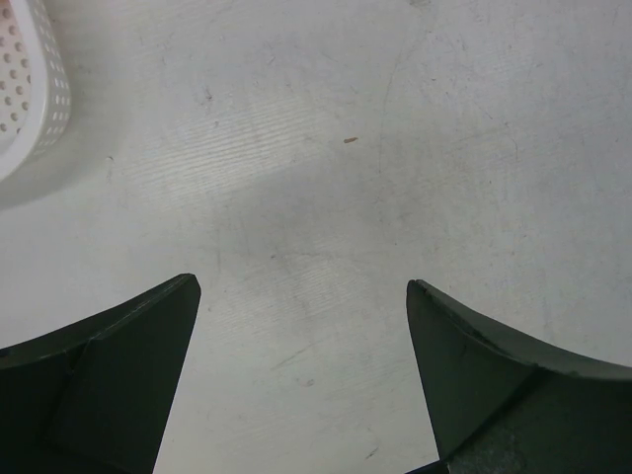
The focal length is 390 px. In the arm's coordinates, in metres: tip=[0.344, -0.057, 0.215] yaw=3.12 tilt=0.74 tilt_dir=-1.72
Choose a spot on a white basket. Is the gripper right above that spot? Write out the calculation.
White basket: at (34, 81)
Where the gripper would land: (285, 227)
Error right in the image ≈ -0.151 m
Error up in the image ≈ 0.098 m
Image right, in the arm's axes = (cos(yaw), sin(yaw)) = (cos(3.12), sin(3.12)) = (-1.000, 0.022)
Image up, in the arm's axes = (-sin(yaw), cos(yaw)) = (-0.022, -1.000)
Move = error right × image right + error up × image up = -0.151 × (-1.000, 0.022) + 0.098 × (-0.022, -1.000) = (0.149, -0.101) m
Goal = tip + move = (0.344, -0.057) + (0.149, -0.101) = (0.493, -0.158) m
Length of the move = √(0.149² + (-0.101)²) = 0.180 m
Lined up (within 0.02 m)? 0.180 ≥ 0.02, so no
